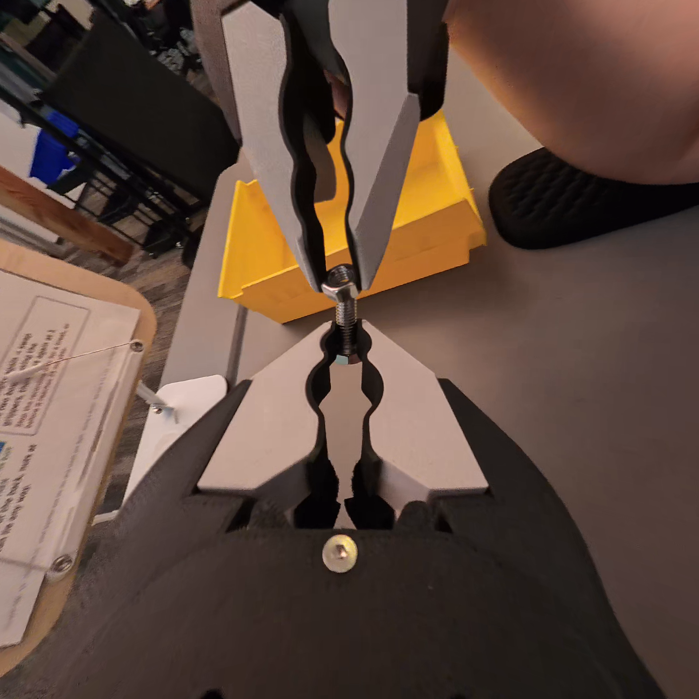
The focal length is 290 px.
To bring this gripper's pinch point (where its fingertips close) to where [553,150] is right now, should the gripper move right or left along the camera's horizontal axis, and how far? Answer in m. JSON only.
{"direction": "right", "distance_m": 0.172}

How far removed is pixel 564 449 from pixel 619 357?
0.089m

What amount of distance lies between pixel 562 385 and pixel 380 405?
24.1cm

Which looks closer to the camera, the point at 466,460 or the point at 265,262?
the point at 466,460

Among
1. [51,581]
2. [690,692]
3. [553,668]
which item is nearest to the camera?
[553,668]

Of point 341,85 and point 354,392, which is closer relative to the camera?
point 341,85

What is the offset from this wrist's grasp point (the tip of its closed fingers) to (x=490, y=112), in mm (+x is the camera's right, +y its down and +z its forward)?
(196, -313, 252)

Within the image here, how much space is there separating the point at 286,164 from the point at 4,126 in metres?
5.644

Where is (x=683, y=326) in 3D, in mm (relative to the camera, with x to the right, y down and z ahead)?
(263, -18, 231)

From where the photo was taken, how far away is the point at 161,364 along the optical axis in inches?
70.20

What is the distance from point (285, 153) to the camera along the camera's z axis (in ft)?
0.361

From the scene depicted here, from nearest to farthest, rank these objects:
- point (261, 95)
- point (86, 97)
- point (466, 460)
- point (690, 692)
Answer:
point (466, 460) → point (261, 95) → point (690, 692) → point (86, 97)

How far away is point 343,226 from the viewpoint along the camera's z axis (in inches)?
17.61

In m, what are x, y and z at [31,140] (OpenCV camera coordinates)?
(-3.886, -2.555, 3.588)

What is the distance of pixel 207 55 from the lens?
11.2cm

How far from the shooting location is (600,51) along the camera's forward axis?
0.603 feet

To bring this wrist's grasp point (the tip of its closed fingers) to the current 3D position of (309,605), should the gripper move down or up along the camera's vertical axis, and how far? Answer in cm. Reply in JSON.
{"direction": "down", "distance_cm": 5.3}

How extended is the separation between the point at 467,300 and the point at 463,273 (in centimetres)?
3.6

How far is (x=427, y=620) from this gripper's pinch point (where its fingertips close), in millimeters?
123

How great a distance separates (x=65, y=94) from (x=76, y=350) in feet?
2.436

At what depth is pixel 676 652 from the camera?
175 millimetres

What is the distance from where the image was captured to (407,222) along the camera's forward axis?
260mm

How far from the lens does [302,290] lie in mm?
347

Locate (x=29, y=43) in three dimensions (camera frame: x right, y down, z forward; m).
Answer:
(-2.218, -2.122, 2.031)

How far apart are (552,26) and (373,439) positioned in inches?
10.64

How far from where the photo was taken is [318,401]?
10.2 centimetres

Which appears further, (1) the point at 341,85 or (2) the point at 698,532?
(2) the point at 698,532
